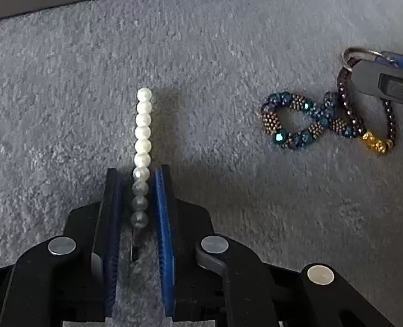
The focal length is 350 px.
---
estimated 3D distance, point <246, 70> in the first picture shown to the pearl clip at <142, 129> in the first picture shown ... 6.9 centimetres.
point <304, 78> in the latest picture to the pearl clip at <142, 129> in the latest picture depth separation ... 5.3 centimetres.
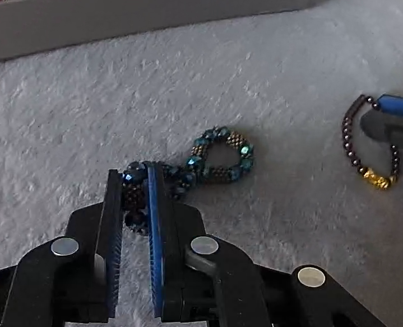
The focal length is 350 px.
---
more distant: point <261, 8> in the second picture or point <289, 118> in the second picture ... Point <261, 8> in the second picture.
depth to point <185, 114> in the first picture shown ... 14.3 centimetres.
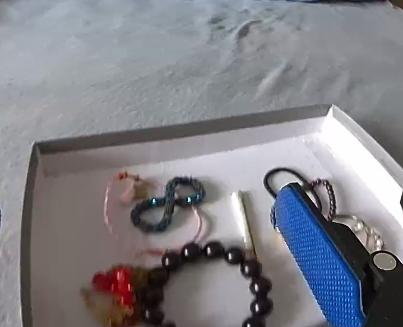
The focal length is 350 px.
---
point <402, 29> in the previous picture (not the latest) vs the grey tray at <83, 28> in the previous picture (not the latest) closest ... The grey tray at <83, 28> in the previous picture (not the latest).
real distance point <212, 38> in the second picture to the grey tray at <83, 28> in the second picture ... 8.0 centimetres.
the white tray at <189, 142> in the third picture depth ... 30.1 centimetres.
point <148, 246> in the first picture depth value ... 11.2 centimetres.
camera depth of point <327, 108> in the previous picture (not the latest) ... 20.0 centimetres.
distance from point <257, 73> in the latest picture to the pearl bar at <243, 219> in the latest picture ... 26.2 centimetres.
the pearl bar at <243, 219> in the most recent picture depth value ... 26.4 centimetres.
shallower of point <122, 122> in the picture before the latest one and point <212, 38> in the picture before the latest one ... Point <122, 122> in the picture before the latest one.
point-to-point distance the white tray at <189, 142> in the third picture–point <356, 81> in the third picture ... 32.3 centimetres.
